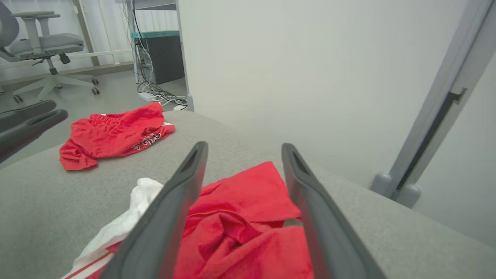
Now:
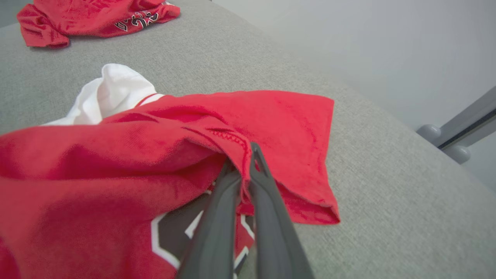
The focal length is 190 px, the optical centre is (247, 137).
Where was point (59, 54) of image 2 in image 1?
[91, 174]
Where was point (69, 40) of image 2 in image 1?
[97, 162]
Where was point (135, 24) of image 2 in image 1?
[145, 143]
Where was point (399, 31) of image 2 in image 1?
[330, 112]
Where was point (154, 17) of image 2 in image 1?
[158, 136]
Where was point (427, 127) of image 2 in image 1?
[379, 175]
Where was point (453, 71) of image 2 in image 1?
[376, 131]
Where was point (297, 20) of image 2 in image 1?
[260, 112]
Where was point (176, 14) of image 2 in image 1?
[173, 131]
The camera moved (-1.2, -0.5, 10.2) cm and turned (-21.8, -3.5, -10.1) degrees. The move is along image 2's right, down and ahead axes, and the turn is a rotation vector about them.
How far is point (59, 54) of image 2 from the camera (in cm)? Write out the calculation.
Same point in image 1: (91, 174)
Lens distortion: too large to triangulate
Depth by eye ≈ 22.2 cm
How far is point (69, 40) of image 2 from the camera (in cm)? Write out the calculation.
Same point in image 1: (97, 162)
Lens distortion: too large to triangulate
Depth by eye ≈ 23.9 cm
